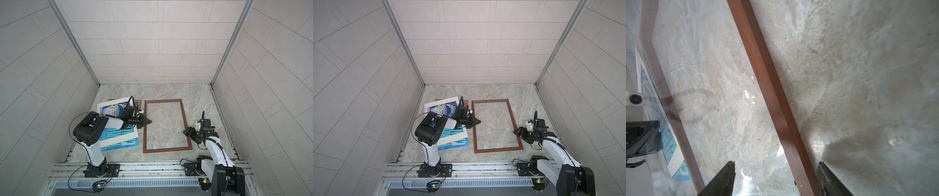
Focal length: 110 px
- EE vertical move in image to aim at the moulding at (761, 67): Up
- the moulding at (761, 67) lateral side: Left
